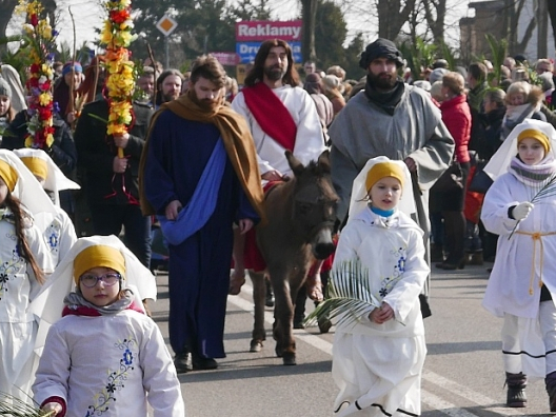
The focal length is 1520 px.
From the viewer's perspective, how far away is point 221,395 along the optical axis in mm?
10147

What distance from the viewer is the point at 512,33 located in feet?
143

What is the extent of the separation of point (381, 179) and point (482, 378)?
9.16 ft

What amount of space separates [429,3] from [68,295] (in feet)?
123

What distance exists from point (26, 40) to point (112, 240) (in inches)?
329

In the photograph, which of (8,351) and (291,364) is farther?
(291,364)

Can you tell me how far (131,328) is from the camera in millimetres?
6120

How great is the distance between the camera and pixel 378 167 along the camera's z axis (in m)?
8.32

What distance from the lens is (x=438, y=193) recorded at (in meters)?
17.3

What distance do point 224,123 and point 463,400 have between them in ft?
9.13

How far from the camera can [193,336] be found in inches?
439

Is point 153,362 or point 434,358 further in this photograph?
point 434,358

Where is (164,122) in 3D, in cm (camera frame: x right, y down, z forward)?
(-83, -63, 1117)

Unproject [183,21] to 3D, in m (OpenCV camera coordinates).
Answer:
(-4.54, -9.02, 73.71)

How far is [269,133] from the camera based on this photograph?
483 inches

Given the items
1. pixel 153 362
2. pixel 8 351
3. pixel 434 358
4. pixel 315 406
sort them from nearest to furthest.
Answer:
pixel 153 362 → pixel 8 351 → pixel 315 406 → pixel 434 358

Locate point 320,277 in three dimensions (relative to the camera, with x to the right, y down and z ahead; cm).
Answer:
(38, 62, 1358)

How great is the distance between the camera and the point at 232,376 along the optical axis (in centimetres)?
1085

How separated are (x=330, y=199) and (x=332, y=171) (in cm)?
60

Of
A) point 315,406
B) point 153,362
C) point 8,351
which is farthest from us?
point 315,406

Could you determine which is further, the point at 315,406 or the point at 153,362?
the point at 315,406

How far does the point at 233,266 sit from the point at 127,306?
6974 mm

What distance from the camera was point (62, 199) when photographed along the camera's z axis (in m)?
15.2
